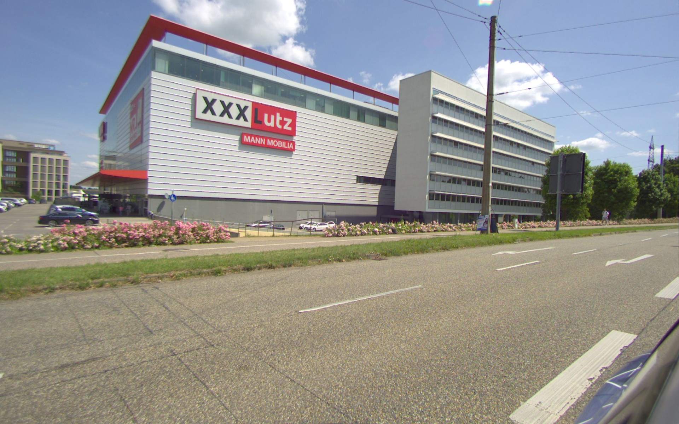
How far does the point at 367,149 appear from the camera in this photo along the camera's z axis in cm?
7681

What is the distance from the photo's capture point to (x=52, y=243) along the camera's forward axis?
10.3 meters

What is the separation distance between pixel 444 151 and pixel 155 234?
61457mm

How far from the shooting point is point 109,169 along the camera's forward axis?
47.1m

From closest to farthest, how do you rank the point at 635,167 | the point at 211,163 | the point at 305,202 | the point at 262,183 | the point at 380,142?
the point at 635,167
the point at 211,163
the point at 262,183
the point at 305,202
the point at 380,142

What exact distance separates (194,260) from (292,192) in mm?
57080

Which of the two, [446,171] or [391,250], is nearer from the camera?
[391,250]

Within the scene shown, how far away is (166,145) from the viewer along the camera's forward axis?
5148cm

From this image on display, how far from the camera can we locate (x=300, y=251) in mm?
10266

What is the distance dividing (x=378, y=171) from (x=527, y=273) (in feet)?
235

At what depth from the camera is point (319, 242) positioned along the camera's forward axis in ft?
44.2

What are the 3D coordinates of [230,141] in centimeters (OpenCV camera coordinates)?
(-1706, -1055, 5749)

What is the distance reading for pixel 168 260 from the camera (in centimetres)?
821

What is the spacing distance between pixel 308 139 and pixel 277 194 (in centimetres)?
1213

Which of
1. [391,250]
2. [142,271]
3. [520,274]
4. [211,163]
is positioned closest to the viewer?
[142,271]

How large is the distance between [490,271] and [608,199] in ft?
151

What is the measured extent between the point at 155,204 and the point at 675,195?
80508mm

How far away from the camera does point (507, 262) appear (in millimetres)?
10374

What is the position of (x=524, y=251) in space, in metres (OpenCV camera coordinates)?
(7.11, 1.56, 13.18)

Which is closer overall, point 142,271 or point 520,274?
point 142,271

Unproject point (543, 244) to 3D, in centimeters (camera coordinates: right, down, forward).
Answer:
(953, 160, 1606)

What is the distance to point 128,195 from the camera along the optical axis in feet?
210

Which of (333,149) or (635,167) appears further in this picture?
(333,149)
